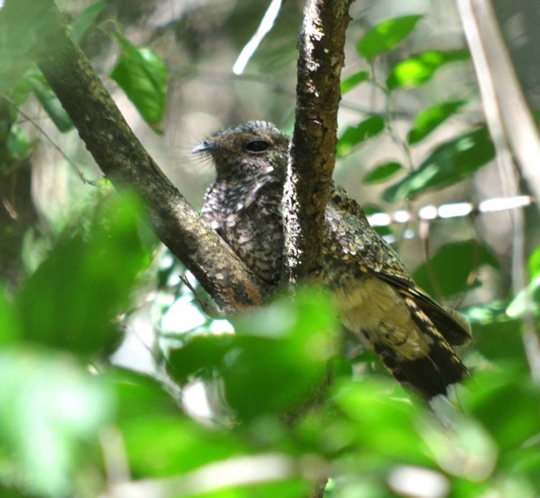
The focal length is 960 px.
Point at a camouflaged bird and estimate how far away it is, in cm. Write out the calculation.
Location: (346, 259)
Edge pixels: (202, 142), (461, 378)
Apparent span = sqrt((461 - 202)**2 + (378 - 142)**2) = 350 px
True span ~ 19.0 cm
Depth = focal length * true span / apparent span = 960 * 19.0 / 350 = 52.1 cm
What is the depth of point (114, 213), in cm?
24.4
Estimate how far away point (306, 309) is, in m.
0.24
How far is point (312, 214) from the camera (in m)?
0.41
